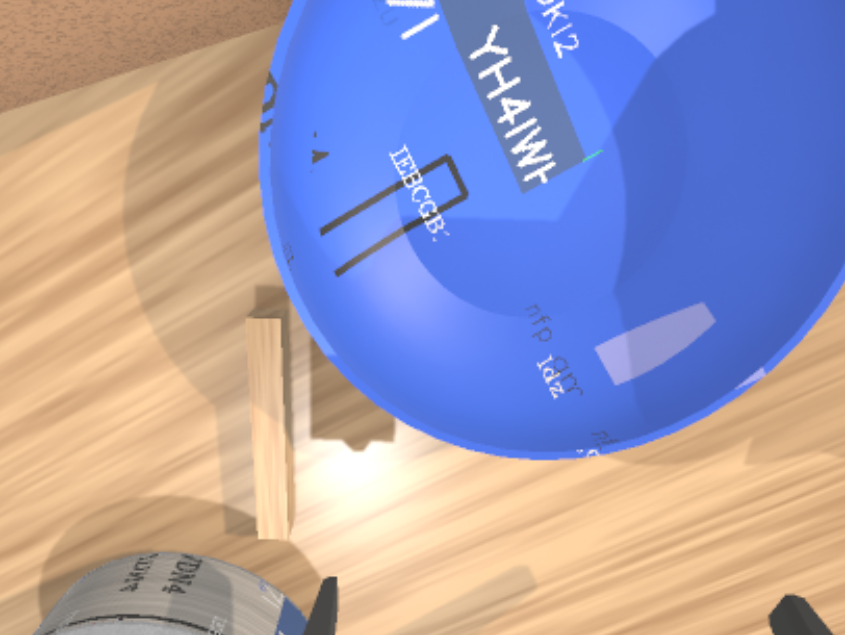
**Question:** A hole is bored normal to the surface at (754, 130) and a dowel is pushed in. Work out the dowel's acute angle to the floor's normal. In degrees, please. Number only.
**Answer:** 35

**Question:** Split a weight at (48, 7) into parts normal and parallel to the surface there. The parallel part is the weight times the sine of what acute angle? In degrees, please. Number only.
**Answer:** 90

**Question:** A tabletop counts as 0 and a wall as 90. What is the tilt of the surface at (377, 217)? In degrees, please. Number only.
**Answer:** 29

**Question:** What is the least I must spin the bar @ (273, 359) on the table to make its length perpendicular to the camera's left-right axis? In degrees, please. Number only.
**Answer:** 8

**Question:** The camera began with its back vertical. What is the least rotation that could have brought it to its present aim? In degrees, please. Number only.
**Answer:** 75

